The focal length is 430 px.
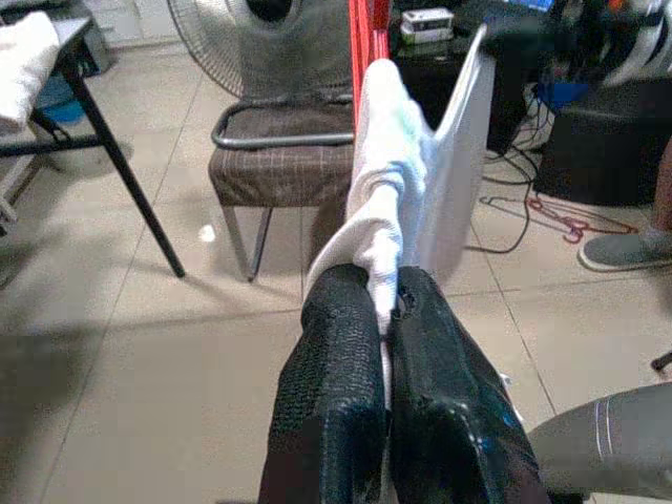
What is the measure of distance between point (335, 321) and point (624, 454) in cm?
46.1

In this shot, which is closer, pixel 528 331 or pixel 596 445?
pixel 596 445

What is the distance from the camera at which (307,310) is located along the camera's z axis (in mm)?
75

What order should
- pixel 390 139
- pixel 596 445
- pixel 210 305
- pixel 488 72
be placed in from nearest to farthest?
pixel 390 139
pixel 488 72
pixel 596 445
pixel 210 305

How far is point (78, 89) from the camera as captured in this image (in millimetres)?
893

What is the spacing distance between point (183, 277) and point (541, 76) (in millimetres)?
1195

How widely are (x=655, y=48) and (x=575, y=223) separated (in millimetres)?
1182

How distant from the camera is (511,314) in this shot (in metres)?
1.160

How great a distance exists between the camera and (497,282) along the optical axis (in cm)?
123.5

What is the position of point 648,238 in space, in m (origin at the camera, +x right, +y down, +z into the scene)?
(0.867, -0.029, 1.208)

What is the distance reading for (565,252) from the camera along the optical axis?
129.8 centimetres

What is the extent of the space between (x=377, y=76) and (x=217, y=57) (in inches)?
38.97

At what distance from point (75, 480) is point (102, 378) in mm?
240

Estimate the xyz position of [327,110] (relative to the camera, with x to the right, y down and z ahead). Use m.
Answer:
(-0.039, -0.367, 1.132)

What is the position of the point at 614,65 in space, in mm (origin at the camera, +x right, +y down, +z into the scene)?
(205, -138, 322)

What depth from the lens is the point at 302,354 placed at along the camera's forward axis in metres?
0.065

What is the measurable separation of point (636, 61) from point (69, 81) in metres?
0.983

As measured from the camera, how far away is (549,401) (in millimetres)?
992

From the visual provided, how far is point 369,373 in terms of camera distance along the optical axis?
60 millimetres

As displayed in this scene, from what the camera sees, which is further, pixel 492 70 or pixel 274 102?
pixel 274 102

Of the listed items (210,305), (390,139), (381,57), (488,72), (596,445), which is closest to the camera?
(390,139)

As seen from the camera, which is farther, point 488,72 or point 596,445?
point 596,445

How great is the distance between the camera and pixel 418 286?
78 mm
